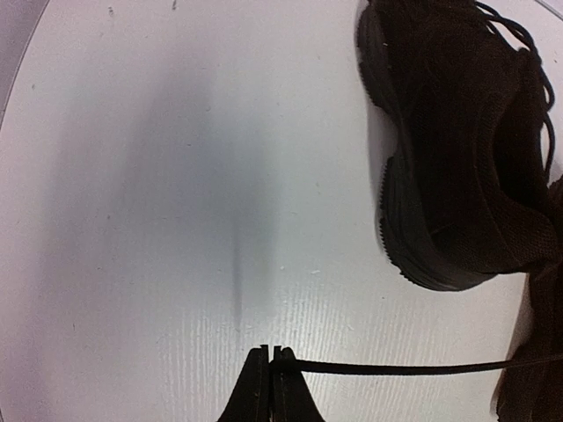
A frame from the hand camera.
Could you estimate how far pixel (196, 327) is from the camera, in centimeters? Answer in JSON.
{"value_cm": 19.3}
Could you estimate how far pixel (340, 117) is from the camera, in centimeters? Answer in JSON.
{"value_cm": 21.4}
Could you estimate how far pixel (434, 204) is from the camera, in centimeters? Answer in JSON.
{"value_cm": 15.0}
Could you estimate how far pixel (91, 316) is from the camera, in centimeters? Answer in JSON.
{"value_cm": 18.6}
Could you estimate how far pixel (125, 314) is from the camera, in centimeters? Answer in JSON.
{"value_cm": 18.9}
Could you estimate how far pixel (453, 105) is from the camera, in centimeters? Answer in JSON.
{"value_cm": 13.8}
